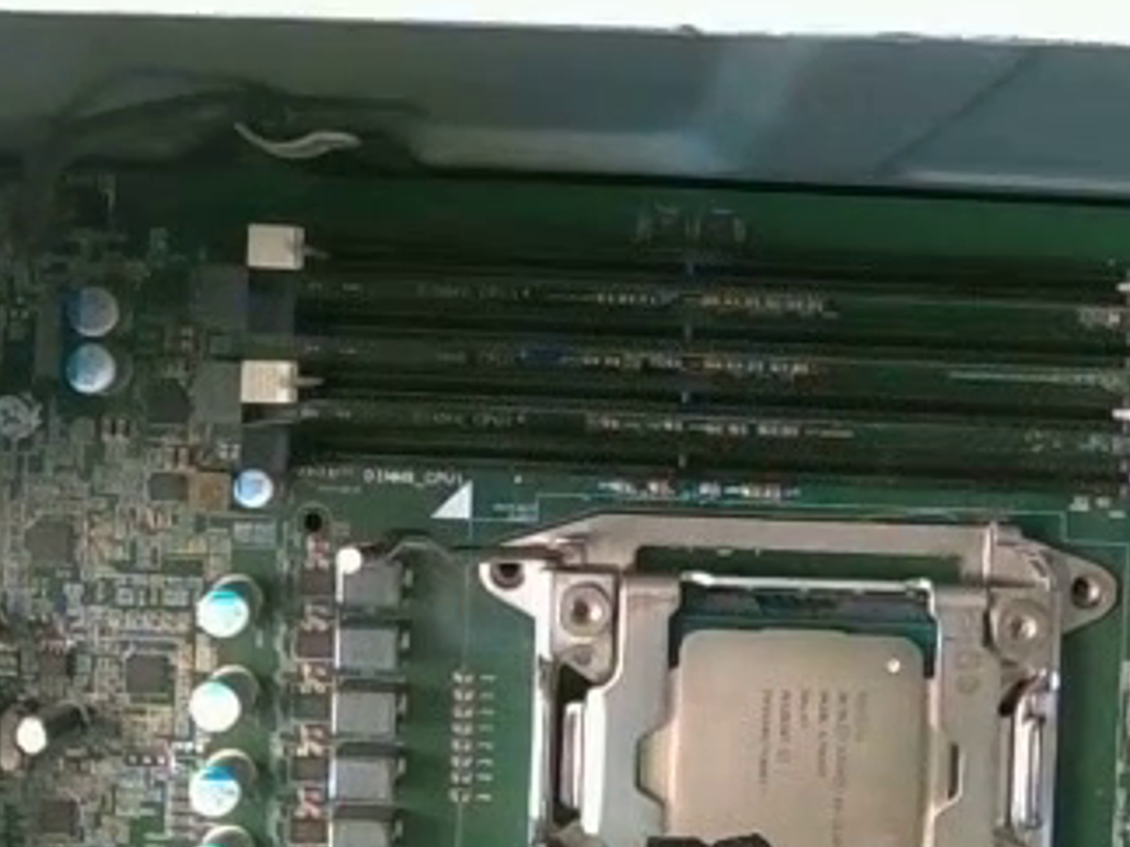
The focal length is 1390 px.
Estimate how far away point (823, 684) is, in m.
0.216
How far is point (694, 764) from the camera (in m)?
0.217
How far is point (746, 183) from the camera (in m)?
0.221
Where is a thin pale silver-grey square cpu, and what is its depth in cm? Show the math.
Pixel: (792, 740)
Edge pixels: (645, 768), (925, 768)
Apparent size = 925 - 645 = 280 px
True size: about 4.4 cm
Distance from the camera = focal length * true size / apparent size = 1390 * 4.4 / 280 = 21.8 cm
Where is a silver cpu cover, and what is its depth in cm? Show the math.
Pixel: (886, 750)
Edge pixels: (534, 743), (1055, 760)
Apparent size = sqrt((1055 - 534)^2 + (760 - 743)^2) = 521 px
True size: about 8.3 cm
Distance from the camera = focal length * true size / apparent size = 1390 * 8.3 / 521 = 22.1 cm
